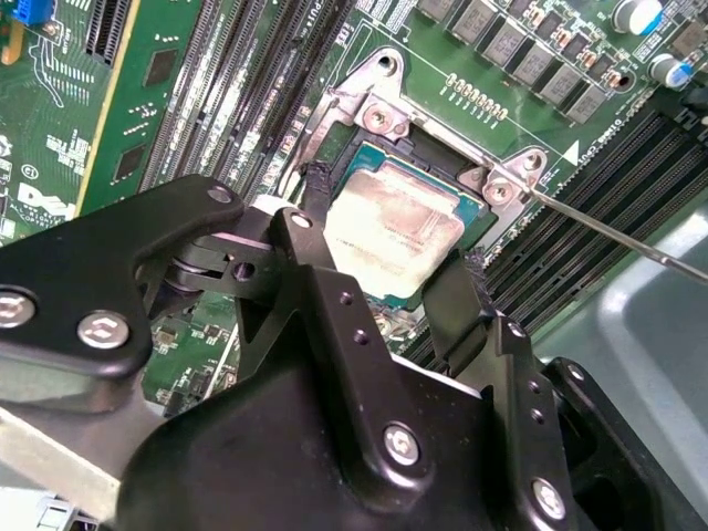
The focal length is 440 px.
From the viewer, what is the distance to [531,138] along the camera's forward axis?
136 mm

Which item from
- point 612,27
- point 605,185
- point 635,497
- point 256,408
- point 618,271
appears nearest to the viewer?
point 256,408

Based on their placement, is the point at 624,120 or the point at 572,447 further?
the point at 624,120

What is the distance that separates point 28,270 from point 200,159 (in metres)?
0.082

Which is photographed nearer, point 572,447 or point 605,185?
point 572,447

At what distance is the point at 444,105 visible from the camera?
0.426 feet

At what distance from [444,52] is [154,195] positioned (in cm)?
8.6

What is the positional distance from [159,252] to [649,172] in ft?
0.478

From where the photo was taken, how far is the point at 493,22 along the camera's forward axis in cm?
11.1

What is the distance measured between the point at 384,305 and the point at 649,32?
0.117 metres

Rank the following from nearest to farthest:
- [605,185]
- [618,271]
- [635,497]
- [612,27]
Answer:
[635,497]
[612,27]
[605,185]
[618,271]

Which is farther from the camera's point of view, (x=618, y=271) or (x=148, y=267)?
(x=618, y=271)

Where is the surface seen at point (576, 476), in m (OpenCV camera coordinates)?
(0.050, 0.048, 0.097)

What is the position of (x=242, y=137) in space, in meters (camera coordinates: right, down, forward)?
(-0.033, -0.038, 0.134)

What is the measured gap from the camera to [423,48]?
0.395 ft

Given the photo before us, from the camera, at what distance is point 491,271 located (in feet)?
0.542

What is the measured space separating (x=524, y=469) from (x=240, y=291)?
0.071 meters

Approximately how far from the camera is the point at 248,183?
0.468ft

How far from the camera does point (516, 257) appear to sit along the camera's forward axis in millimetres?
159

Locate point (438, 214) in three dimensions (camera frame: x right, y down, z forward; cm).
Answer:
(2.8, -1.6, 14.2)

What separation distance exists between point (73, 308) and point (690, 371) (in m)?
0.165

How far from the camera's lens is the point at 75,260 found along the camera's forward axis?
0.068 metres

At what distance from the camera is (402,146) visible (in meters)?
0.134
